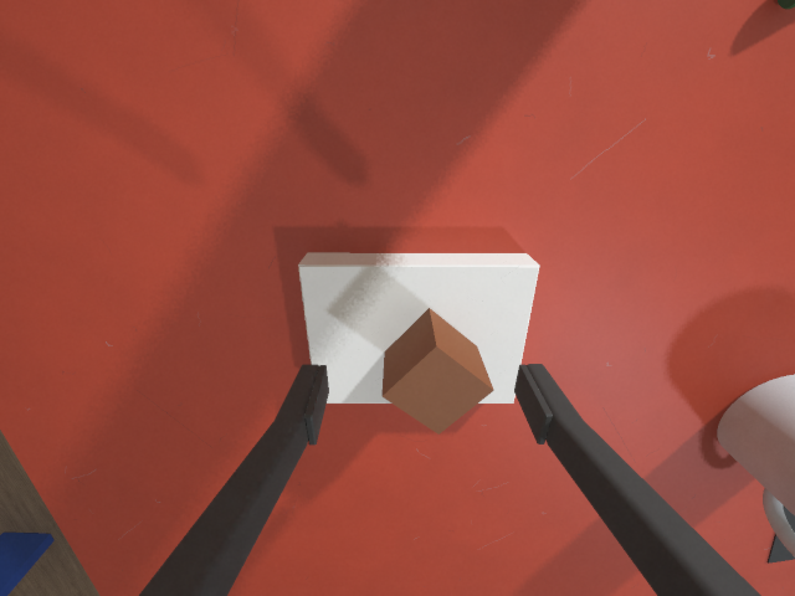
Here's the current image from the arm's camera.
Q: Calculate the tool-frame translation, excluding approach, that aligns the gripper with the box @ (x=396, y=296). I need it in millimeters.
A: 9 left / 1 up
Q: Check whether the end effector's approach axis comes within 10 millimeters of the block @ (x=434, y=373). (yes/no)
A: no
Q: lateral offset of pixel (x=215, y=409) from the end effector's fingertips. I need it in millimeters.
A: 135 left
